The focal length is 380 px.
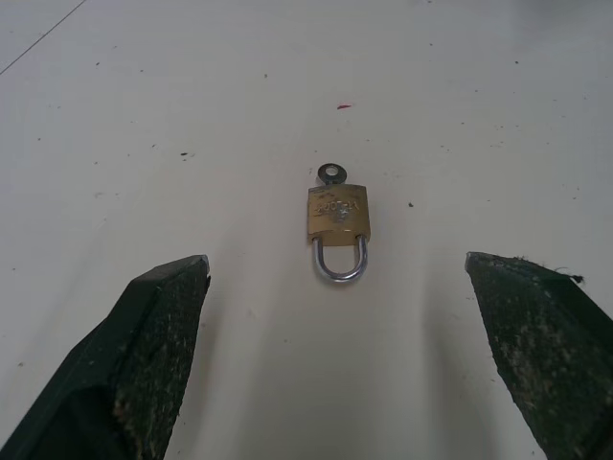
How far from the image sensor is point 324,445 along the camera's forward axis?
0.369 ft

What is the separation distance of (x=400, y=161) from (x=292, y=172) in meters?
0.049

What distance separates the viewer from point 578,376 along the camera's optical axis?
2.48 inches

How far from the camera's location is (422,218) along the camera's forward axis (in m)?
0.151

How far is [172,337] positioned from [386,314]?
78 mm

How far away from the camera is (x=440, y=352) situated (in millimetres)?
124

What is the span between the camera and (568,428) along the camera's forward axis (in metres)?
0.066

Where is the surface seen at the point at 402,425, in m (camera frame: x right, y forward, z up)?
(0.029, 0.114, -0.059)

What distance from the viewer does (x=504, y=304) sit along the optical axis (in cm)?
8.4

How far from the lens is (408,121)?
0.593ft

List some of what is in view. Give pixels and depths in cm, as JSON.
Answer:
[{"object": "padlock", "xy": [336, 221], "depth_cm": 14.2}]

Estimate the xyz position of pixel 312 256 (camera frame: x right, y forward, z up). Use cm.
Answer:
(0.3, 14.7, -1.0)

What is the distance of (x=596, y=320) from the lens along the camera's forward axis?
0.212ft

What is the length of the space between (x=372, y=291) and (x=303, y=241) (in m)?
0.034

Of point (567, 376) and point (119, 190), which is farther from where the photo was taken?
point (119, 190)

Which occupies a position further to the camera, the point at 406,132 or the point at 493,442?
the point at 406,132

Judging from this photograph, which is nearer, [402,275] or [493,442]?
[493,442]

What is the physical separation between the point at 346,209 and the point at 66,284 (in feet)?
0.377
